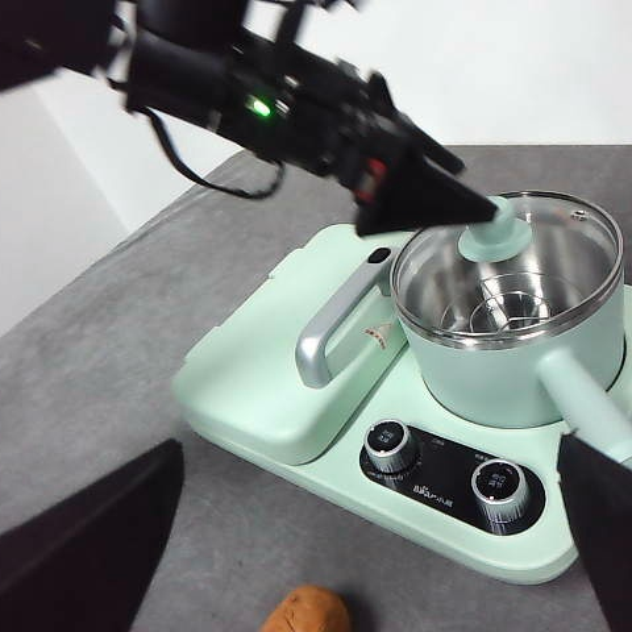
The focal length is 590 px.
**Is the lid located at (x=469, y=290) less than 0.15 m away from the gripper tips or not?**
no

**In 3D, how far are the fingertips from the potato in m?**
0.294 m

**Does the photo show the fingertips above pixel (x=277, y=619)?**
yes

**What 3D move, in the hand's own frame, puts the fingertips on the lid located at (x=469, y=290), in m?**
right 0.073 m, down 0.071 m, forward 0.312 m

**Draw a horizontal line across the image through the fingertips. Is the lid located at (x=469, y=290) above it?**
yes

